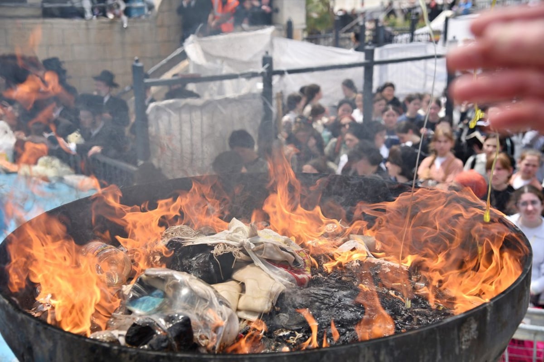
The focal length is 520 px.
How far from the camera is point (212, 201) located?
422 cm

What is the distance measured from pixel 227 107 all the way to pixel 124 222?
368 cm

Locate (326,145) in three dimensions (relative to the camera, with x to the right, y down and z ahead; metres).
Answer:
(0.77, -0.50, 7.35)

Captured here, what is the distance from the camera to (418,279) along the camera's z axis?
328 cm

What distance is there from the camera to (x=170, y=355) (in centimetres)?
191

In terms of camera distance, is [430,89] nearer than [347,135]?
No

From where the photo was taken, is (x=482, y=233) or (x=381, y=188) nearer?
(x=482, y=233)

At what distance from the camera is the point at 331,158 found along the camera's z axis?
699cm

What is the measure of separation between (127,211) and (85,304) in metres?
1.24

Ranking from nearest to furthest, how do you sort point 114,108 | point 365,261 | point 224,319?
1. point 224,319
2. point 365,261
3. point 114,108

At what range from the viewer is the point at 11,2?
35.7ft

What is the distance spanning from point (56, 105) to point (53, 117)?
0.66 ft

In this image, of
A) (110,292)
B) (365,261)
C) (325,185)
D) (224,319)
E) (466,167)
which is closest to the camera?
(224,319)

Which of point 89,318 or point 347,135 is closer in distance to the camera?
point 89,318

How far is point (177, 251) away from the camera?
10.4 feet

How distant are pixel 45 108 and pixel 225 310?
5.72 meters

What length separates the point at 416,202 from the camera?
12.4 feet

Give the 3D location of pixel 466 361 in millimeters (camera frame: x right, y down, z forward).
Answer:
(819, 761, 2205)

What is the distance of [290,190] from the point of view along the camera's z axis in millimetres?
4324

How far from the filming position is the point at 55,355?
2107 millimetres

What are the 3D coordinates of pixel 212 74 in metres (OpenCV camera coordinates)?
(-1.03, -1.85, 9.12)

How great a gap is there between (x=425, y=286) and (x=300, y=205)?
143cm

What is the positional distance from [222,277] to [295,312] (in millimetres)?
466
